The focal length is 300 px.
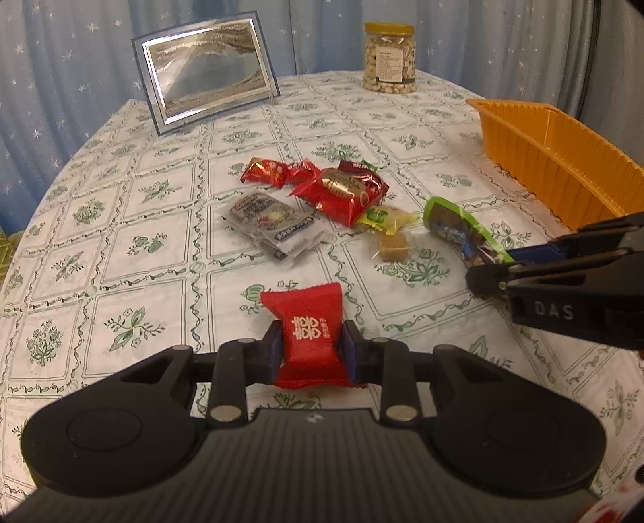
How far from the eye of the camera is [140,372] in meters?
0.076

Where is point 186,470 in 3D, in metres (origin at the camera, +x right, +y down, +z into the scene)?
(-0.023, 0.040, 0.041)

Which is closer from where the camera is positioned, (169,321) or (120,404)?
(120,404)

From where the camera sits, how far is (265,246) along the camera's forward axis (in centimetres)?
21.2

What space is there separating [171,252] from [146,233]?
0.150 feet

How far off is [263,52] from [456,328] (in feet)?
1.629

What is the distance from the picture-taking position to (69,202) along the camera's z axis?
30.0 centimetres

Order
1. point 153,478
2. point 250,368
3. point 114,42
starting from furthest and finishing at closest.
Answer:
point 114,42 → point 250,368 → point 153,478

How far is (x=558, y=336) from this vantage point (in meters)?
0.149

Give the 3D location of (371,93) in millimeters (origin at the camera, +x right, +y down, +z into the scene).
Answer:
(104, -288, 477)

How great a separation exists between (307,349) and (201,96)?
0.432 m

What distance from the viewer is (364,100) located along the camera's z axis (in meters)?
0.451

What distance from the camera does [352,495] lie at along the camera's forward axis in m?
0.038

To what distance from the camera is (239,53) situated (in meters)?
0.404

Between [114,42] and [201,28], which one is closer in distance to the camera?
[201,28]

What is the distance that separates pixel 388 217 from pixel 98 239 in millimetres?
272

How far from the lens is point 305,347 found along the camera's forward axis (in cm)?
13.5

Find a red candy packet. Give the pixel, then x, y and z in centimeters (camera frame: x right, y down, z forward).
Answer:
(307,331), at (-0.3, 3.7, 14.1)
